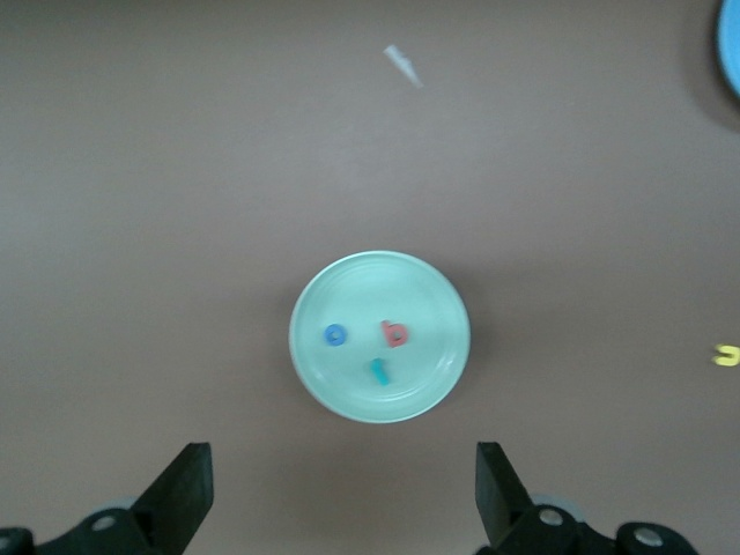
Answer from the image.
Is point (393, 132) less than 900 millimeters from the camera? Yes.
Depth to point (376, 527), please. 560 millimeters.
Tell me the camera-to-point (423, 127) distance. 481 millimeters.
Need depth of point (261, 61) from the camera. 474 millimeters.
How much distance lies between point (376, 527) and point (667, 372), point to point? 398 millimeters.
